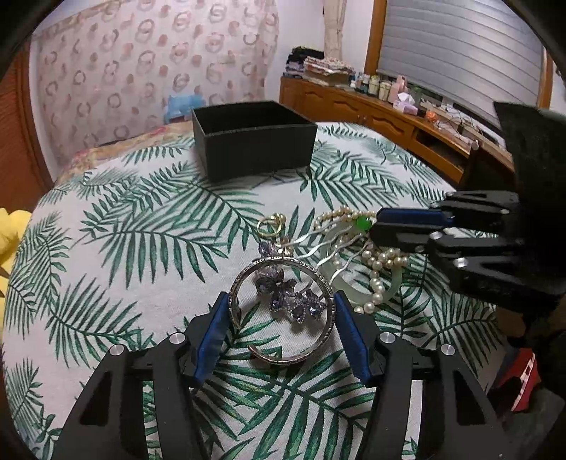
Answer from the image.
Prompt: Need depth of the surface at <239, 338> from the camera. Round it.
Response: 12 centimetres

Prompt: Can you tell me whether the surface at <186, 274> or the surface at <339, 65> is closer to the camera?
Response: The surface at <186, 274>

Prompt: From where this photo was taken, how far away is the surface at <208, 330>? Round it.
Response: 8 centimetres

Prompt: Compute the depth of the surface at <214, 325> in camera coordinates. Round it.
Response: 9 centimetres

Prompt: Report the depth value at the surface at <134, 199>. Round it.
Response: 19 centimetres

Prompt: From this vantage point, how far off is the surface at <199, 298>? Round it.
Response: 14 centimetres

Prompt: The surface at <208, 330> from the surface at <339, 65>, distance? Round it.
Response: 192 centimetres

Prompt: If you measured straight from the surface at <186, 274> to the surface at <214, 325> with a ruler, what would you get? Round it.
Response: 7 centimetres

